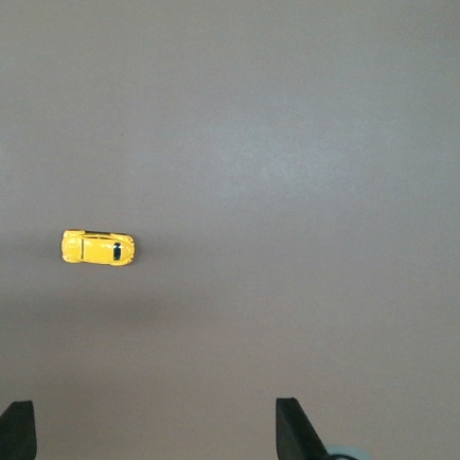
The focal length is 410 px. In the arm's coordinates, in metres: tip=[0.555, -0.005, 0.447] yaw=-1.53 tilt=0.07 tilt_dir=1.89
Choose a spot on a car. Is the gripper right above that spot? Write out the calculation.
Car: pixel (83, 246)
Spot straight below the gripper: (193, 255)
Offset right in the picture ≈ -0.154 m
Offset up in the picture ≈ 0.019 m
Picture right, in the arm's axes = (cos(yaw), sin(yaw)) = (cos(-1.53), sin(-1.53)) = (0.041, -0.999)
Picture up, in the arm's axes = (-sin(yaw), cos(yaw)) = (0.999, 0.041)
Move = offset right · picture right + offset up · picture up = -0.154 · (0.041, -0.999) + 0.019 · (0.999, 0.041) = (0.013, 0.155) m
Goal = tip + move = (0.555, -0.005) + (0.013, 0.155) = (0.568, 0.150) m
Length of the move = √(0.013² + 0.155²) = 0.156 m
Lined up (within 0.02 m)? 0.156 ≥ 0.02, so no
